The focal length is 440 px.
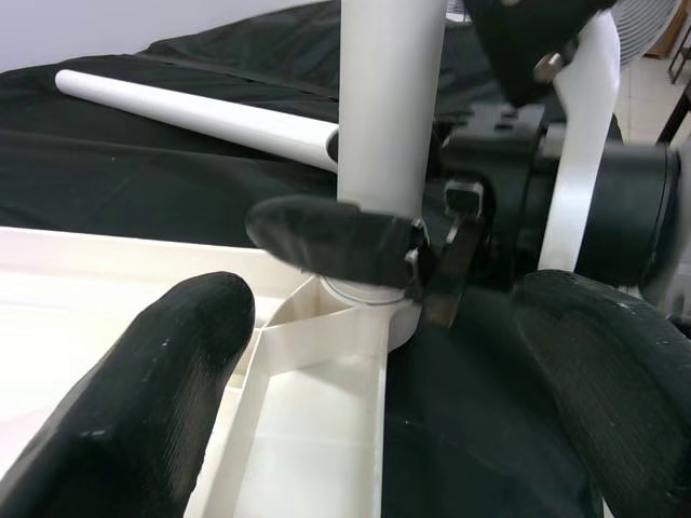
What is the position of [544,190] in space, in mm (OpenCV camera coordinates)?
(56, -19, 125)

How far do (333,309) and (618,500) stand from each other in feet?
0.449

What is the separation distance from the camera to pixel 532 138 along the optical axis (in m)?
0.124

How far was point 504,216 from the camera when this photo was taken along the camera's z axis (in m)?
0.132

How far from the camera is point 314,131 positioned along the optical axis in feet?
1.026

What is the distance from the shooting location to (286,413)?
17.6 centimetres

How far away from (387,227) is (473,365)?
10.9 centimetres

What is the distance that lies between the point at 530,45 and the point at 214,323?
9.3 cm

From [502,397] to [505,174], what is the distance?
4.40 inches

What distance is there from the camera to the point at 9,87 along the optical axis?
405 millimetres

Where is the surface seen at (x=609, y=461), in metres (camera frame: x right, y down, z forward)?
(0.041, 0.032, 0.069)

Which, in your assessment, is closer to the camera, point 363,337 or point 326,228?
point 326,228

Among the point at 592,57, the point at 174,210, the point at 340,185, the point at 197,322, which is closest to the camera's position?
the point at 197,322

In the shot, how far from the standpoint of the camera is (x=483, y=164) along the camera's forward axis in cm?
13.3

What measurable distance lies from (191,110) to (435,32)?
25.4cm

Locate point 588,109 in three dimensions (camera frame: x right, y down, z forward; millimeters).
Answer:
(59, -36, 106)

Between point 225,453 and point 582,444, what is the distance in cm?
11.6

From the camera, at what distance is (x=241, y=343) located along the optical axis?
94 mm

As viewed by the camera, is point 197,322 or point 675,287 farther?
point 675,287

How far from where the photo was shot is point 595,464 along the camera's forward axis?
72mm

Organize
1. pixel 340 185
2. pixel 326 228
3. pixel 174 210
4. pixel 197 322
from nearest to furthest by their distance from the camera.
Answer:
pixel 197 322, pixel 326 228, pixel 340 185, pixel 174 210

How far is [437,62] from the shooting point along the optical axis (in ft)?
0.509

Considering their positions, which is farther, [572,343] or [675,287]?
[675,287]
